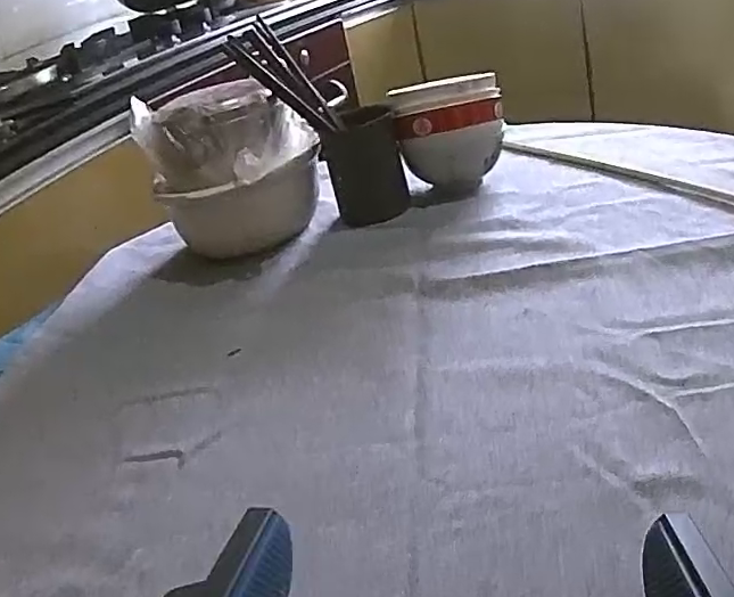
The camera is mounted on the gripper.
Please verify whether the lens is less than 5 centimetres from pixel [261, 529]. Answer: no
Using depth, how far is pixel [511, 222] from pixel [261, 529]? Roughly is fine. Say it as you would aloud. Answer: fifty-four centimetres
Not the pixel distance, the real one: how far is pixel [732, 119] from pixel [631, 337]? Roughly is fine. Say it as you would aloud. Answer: one hundred thirty centimetres
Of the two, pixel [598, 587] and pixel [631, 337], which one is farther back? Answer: pixel [631, 337]
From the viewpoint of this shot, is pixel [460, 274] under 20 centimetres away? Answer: no
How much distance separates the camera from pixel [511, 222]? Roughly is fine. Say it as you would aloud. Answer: sixty-two centimetres
